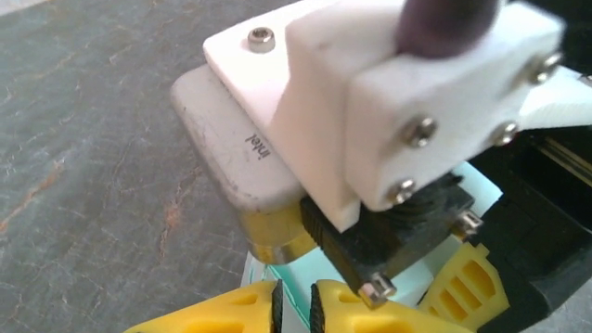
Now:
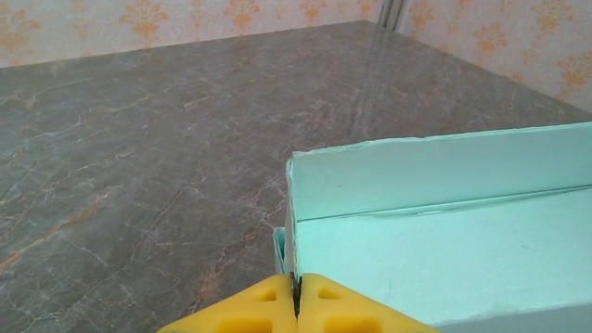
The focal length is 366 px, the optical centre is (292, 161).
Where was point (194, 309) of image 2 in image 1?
[166, 233]
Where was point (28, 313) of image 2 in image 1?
[33, 264]
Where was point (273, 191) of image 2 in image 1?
hidden
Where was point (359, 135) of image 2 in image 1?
hidden
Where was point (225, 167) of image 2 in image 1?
[164, 113]
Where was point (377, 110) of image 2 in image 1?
hidden
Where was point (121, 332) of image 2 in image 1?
[113, 262]
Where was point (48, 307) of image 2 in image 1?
[48, 257]
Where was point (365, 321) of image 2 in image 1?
on the gripper
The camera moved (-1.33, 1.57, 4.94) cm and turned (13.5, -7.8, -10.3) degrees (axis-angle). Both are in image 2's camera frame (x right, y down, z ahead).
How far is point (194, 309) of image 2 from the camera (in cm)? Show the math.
Same point in image 1: (166, 233)
Lens distortion: small
Without the rotation = (166, 233) rotated by (-13.5, 7.8, 10.3) degrees = (194, 303)
Shift in y = 303 - 309 = -6 px, too small to triangulate
Estimated depth ≈ 19.7 cm
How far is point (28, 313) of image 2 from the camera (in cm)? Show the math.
Same point in image 1: (33, 264)
Lens distortion: small
Without the rotation = (33, 264) rotated by (-13.5, 7.8, 10.3) degrees = (63, 305)
Shift in x = 63 - 28 = 35 px
Pixels from centre = 63 - 292 = -229 px
Depth = (focal length * move right - pixels from centre * move ahead) / shift = (366 * (-1.33) - (-229) * 4.94) / 35 = (-486.78 - (-1131.26)) / 35 = 644.48 / 35 = 18.4 cm
